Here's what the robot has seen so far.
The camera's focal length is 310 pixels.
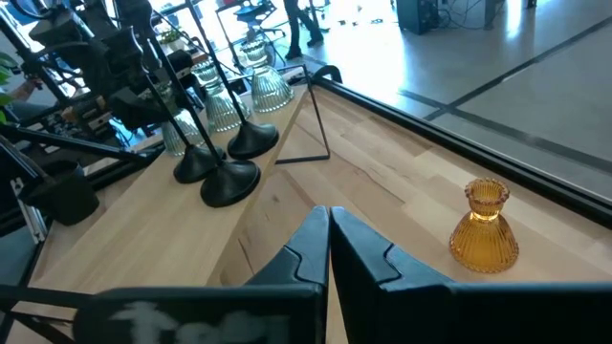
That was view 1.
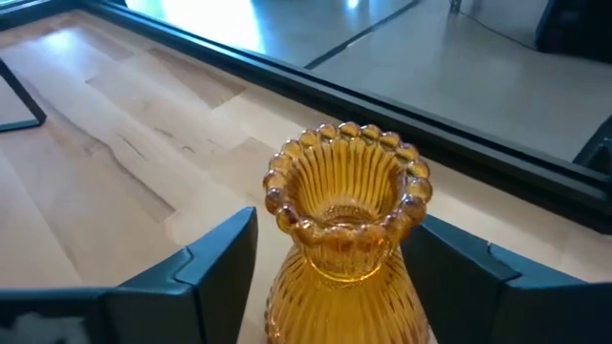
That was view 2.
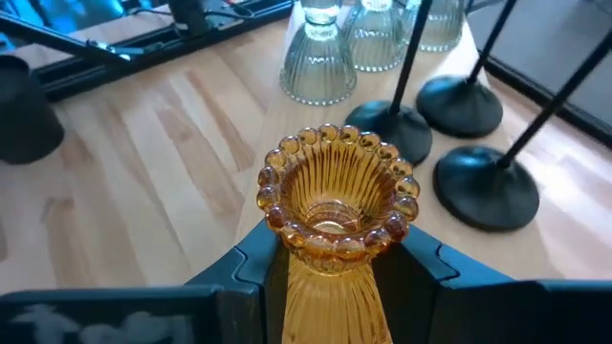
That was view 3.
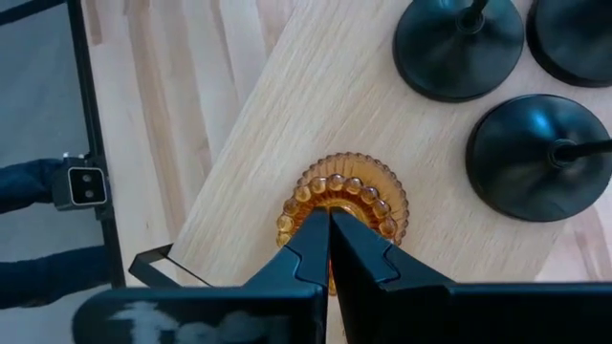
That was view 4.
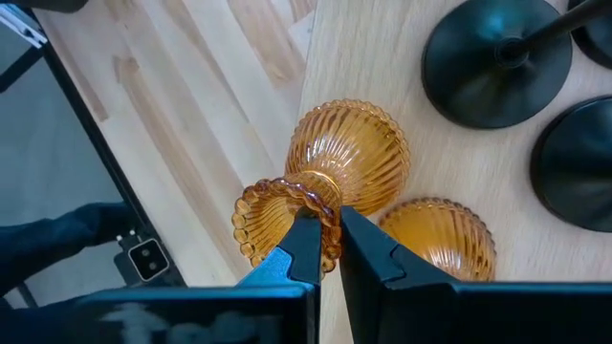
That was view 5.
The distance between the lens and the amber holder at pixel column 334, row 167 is thirteen centimetres.
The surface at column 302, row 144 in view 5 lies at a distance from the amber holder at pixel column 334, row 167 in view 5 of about two centimetres.
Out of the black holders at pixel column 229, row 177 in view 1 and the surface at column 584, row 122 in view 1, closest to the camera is the black holders at pixel column 229, row 177 in view 1.
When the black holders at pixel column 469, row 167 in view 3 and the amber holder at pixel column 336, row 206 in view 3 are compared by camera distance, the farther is the black holders.
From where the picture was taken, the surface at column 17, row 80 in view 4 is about one hundred forty-five centimetres away.
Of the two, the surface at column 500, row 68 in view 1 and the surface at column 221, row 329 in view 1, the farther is the surface at column 500, row 68 in view 1.
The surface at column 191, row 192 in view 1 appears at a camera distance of thirty-five centimetres.
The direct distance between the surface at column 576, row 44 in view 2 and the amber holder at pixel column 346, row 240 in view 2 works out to two hundred forty-six centimetres.
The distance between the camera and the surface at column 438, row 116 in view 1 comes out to two hundred eight centimetres.
